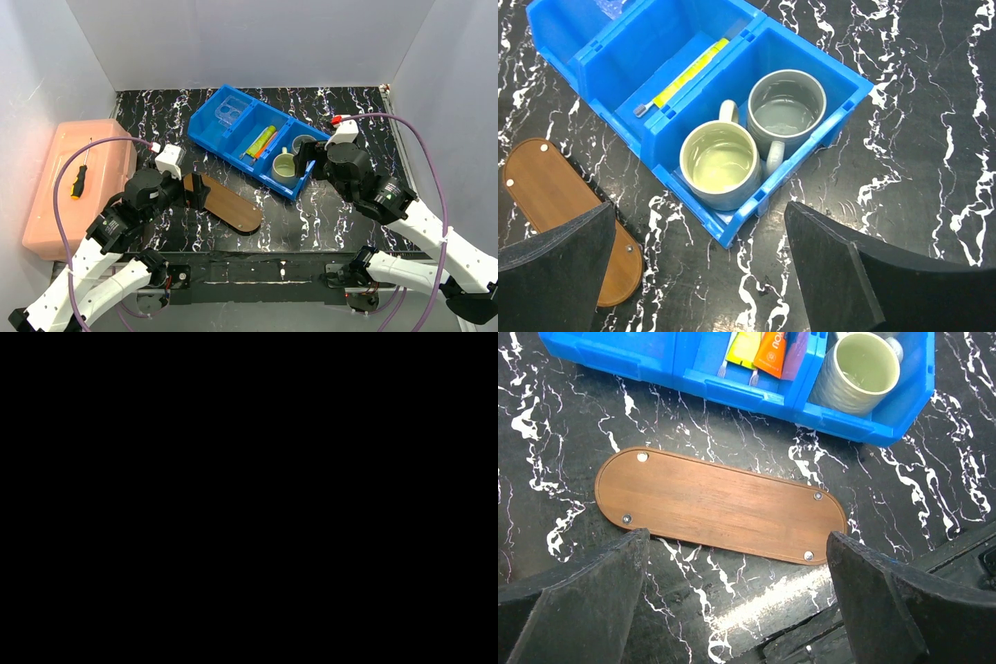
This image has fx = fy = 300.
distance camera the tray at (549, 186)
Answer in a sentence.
The tray at (549, 186) sits about 456 millimeters away.

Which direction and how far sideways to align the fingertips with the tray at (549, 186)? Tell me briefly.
From here, 227 millimeters left.

